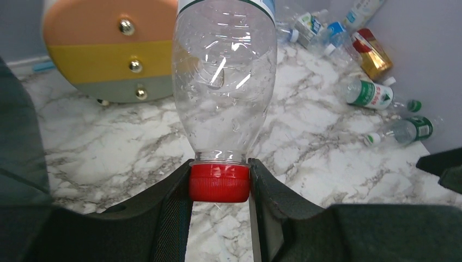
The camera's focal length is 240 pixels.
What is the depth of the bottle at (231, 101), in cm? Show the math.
Physical span ≈ 4.9 cm
Edge pixels: (175, 101), (269, 101)
Span in pixels = 269 - 175 = 94 px
Distance = focal length × physical span / span in pixels = 240 × 4.9 / 94 = 12.5 cm
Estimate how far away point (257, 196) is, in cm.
9.7
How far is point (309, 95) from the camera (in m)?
0.617
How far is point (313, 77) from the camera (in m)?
0.649
